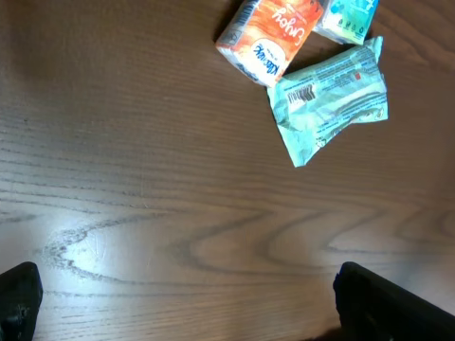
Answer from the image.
### Would you say the orange box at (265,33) is less than 10 centimetres from the gripper's fingertips?
no

